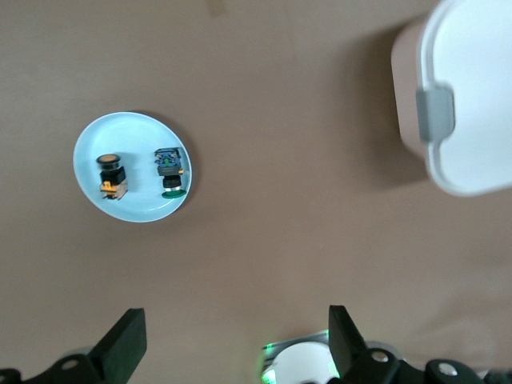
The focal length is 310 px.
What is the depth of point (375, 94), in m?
0.487
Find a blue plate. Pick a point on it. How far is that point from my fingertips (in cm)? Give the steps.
Where the fingertips would meet: at (239, 312), depth ≈ 16.4 cm
Blue plate: at (130, 135), depth ≈ 48.9 cm
Forward = object depth − fingertip depth = 48.9 − 16.4 = 32.5 cm
Right of the fingertips ≈ -19.2 cm
Down from the fingertips ≈ -15.7 cm
Straight-line distance = √(forward² + right² + down²) = √(32.5² + (-19.2)² + (-15.7)²) = 40.9 cm
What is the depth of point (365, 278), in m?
0.621
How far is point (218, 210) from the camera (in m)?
0.548
